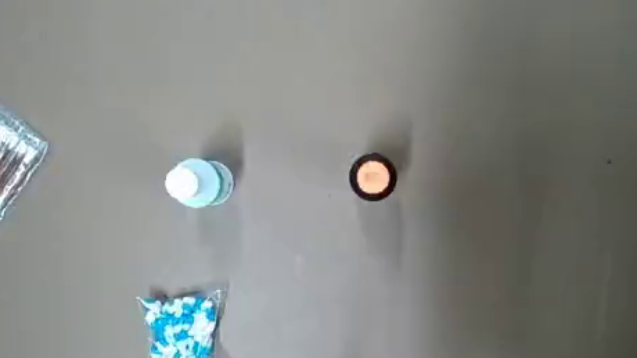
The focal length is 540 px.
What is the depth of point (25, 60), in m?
0.55
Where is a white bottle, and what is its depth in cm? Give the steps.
Position in the image: (197, 182)
Opposite edges: (199, 160), (199, 207)
Size in pixels = 207 − 160 = 47 px
Real size ≈ 4.3 cm
Depth = focal length × real size ÷ size in pixels = 540 × 4.3 ÷ 47 = 49.4 cm
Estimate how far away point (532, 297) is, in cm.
58.5
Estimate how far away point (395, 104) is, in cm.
56.0
